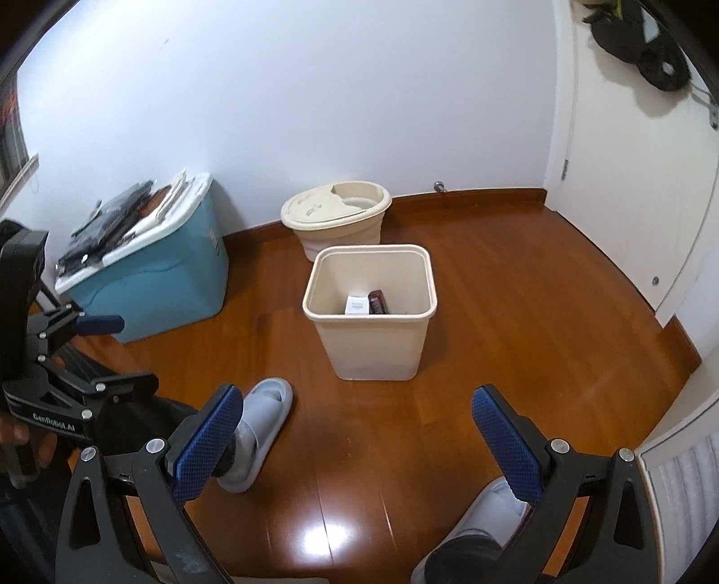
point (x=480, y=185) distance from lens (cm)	115.7
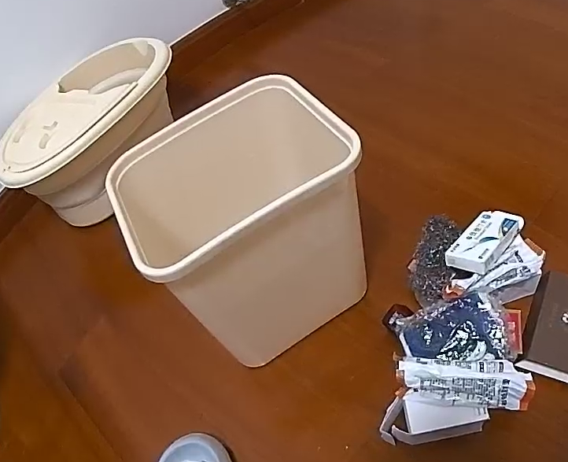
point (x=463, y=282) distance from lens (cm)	53.4
